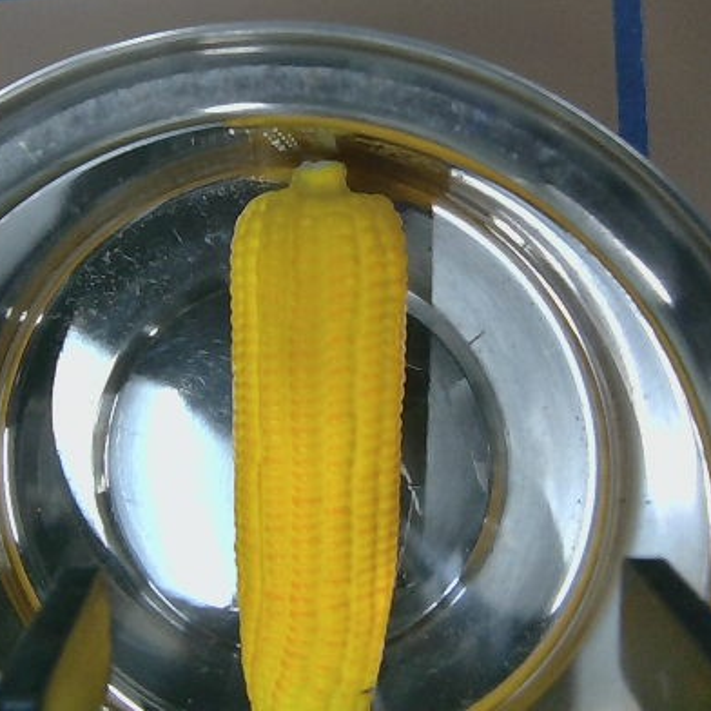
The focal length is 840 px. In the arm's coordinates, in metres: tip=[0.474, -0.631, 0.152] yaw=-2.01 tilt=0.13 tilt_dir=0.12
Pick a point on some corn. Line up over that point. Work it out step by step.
Corn: pixel (318, 249)
Going straight down, the gripper lands at: (360, 490)
Offset right in the picture ≈ -0.009 m
Offset up in the picture ≈ 0.066 m
Picture right, in the arm's axes = (cos(yaw), sin(yaw)) = (cos(-2.01), sin(-2.01)) = (-0.425, -0.905)
Picture up, in the arm's axes = (-sin(yaw), cos(yaw)) = (0.905, -0.425)
Move = offset right · picture right + offset up · picture up = -0.009 · (-0.425, -0.905) + 0.066 · (0.905, -0.425) = (0.064, -0.020) m
New position = tip + move = (0.474, -0.631) + (0.064, -0.020) = (0.538, -0.651) m
Length of the move = √(0.064² + (-0.020)²) = 0.067 m
Lined up before the move (within 0.02 m)? 0.067 ≥ 0.02, so no
